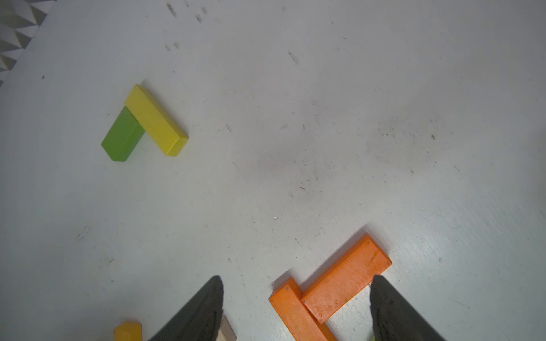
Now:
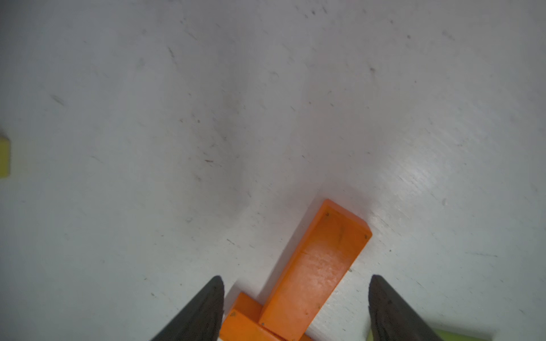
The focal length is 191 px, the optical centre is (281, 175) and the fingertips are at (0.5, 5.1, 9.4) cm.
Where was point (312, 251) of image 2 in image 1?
[352, 262]
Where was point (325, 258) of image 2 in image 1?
[359, 268]
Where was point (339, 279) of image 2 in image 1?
[364, 286]
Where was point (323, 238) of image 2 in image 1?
[361, 255]
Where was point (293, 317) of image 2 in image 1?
[326, 303]
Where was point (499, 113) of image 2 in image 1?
[480, 217]
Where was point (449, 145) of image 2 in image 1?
[448, 226]
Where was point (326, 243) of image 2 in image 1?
[362, 259]
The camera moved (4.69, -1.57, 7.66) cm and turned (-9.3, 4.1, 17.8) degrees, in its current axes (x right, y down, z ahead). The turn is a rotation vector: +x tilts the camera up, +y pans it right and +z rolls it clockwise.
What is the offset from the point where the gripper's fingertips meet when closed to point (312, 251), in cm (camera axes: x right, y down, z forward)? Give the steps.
In image 1: (352, 262)
Lens distortion: small
Corrected for the turn = (352, 262) rotated by (9.3, -4.1, -17.8) degrees = (351, 204)
Shift in y = 204 - 251 = -47 px
Pixels from centre = 204 - 175 = 29 px
Depth = (focal length * move down - pixels from centre * move ahead) / shift = (191 * (-1.57) - 29 * 7.66) / (-47) = (-299.87 - 222.14) / (-47) = -522.01 / (-47) = 11.1 cm
Right of the camera ~ 1.8 cm
Down from the camera ~ 4.1 cm
From the fingertips = (right, down, depth) - fingertips = (1.8, 4.1, 11.1) - (0.5, 5.1, 9.4) = (1.3, -1.0, 1.7) cm
Would the fingertips close on that exact spot? no
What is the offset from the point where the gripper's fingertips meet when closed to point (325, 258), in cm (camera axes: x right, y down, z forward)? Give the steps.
In image 1: (359, 268)
Lens distortion: small
Corrected for the turn = (359, 268) rotated by (9.3, -4.1, -17.8) degrees = (358, 207)
Shift in y = 207 - 258 = -51 px
Pixels from centre = 207 - 175 = 32 px
Depth = (focal length * move down - pixels from centre * move ahead) / shift = (191 * (-1.57) - 32 * 7.66) / (-51) = (-299.87 - 245.12) / (-51) = -544.99 / (-51) = 10.7 cm
Right of the camera ~ 2.4 cm
Down from the camera ~ 4.3 cm
From the fingertips = (right, down, depth) - fingertips = (2.4, 4.3, 10.7) - (0.5, 5.1, 9.4) = (1.9, -0.8, 1.3) cm
Would the fingertips close on that exact spot? maybe
